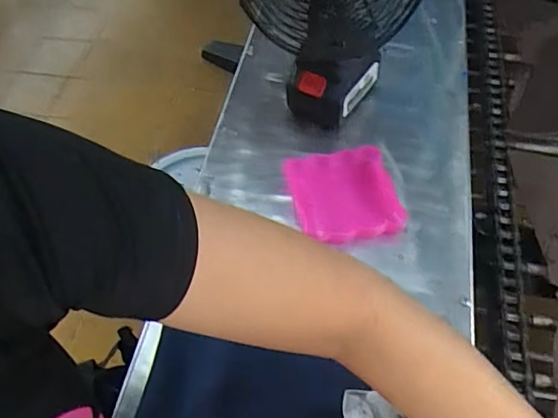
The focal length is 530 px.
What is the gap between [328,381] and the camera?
41.8 cm

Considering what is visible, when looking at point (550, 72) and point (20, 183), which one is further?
point (550, 72)

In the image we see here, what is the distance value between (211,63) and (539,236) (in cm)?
150.0

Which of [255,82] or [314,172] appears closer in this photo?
[314,172]

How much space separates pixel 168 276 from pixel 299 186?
1.133 ft

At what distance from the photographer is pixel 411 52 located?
0.707 meters

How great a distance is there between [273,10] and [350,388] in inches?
16.00

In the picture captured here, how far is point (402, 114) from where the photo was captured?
2.141 feet

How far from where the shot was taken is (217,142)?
63.1 centimetres

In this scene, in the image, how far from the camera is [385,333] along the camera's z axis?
31.4cm

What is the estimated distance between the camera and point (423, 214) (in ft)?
1.835

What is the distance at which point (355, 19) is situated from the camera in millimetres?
528

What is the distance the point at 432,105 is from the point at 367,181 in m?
0.158

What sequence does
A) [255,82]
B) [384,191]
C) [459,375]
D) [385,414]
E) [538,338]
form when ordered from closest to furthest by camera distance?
[459,375] → [385,414] → [538,338] → [384,191] → [255,82]

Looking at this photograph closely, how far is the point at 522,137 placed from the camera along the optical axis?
2.090 ft

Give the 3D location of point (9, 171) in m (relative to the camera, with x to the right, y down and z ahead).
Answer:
(-0.103, -0.014, 0.204)

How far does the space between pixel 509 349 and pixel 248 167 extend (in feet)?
1.060

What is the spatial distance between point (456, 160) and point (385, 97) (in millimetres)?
135

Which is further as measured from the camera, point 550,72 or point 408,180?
point 550,72

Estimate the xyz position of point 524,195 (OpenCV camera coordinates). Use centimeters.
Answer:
(27.1, -1.4, 58.9)

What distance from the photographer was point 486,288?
0.537m

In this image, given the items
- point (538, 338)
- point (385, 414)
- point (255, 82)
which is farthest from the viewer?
point (255, 82)

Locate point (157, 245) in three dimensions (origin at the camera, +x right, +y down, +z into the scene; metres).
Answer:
(-0.055, 0.017, 0.243)
